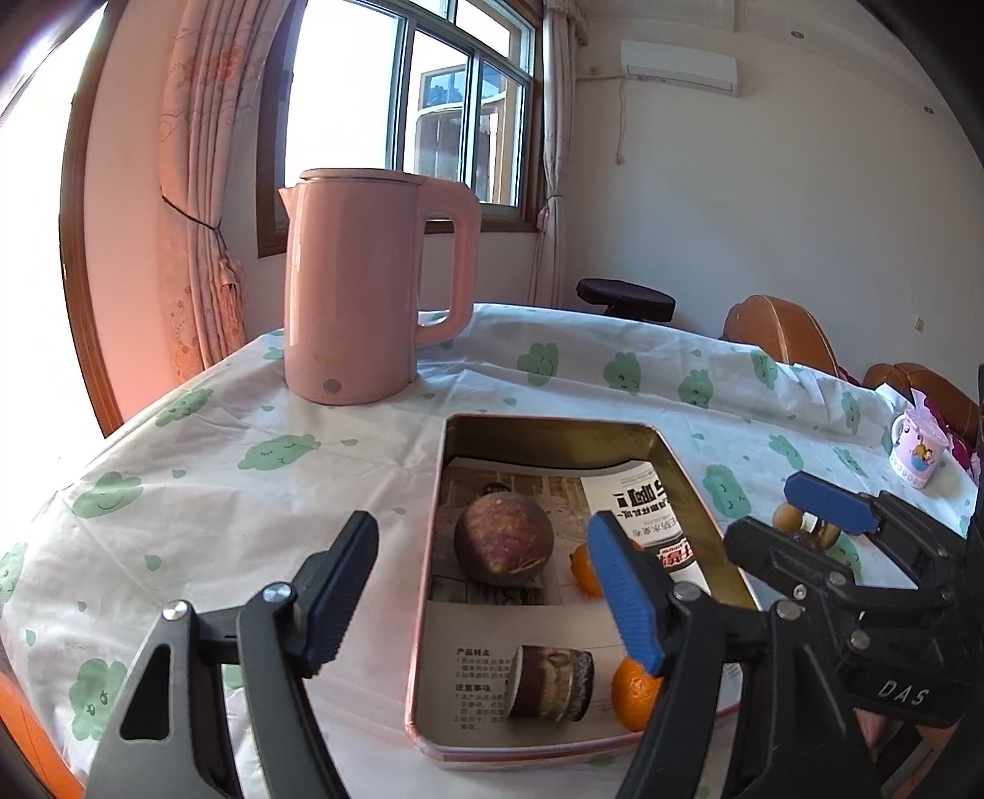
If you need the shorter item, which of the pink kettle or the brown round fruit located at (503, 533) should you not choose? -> The pink kettle.
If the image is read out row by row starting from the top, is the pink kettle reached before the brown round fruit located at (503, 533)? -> Yes.
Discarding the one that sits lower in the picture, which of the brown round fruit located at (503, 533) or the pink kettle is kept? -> The pink kettle.
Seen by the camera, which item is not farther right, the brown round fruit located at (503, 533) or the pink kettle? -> The pink kettle.
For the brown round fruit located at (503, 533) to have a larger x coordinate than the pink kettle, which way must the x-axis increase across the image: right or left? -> Right.
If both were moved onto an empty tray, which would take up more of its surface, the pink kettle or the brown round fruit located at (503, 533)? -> The pink kettle.
